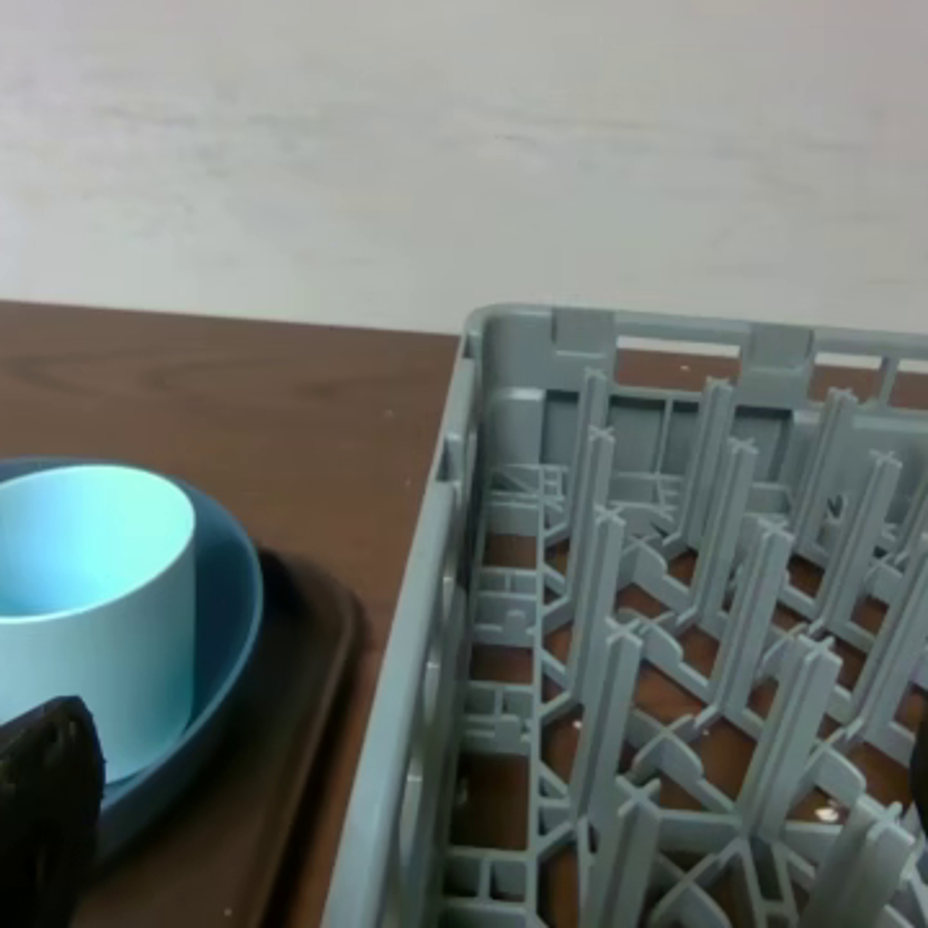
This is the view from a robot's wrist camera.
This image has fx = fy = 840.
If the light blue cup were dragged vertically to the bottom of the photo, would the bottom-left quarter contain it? yes
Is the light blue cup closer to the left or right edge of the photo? left
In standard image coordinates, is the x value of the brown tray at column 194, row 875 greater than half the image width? no
